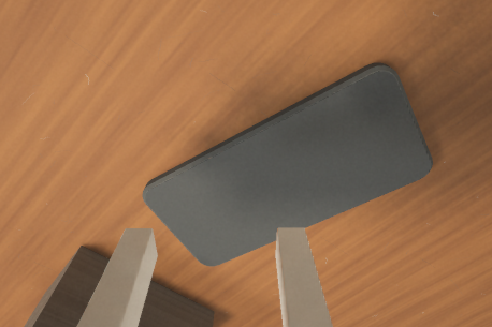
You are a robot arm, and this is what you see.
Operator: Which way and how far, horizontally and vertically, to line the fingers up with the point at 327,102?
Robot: Right 0.05m and up 0.03m
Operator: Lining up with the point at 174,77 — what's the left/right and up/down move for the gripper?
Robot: Left 0.02m and up 0.04m
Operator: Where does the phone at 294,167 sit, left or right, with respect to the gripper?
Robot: Right
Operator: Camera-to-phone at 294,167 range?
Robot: 0.17m
